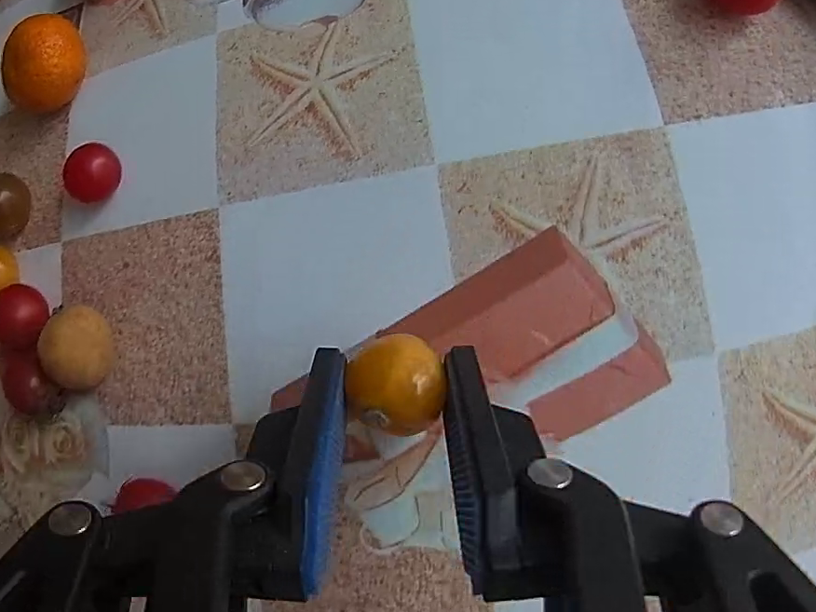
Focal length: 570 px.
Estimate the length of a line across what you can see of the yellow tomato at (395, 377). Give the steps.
Physical span ≈ 2.1 cm
Endpoints: (395, 333), (395, 436)
Apparent span = 436 − 333 = 103 px
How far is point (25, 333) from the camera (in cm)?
15.5
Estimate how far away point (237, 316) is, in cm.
15.7
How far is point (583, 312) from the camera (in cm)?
13.8
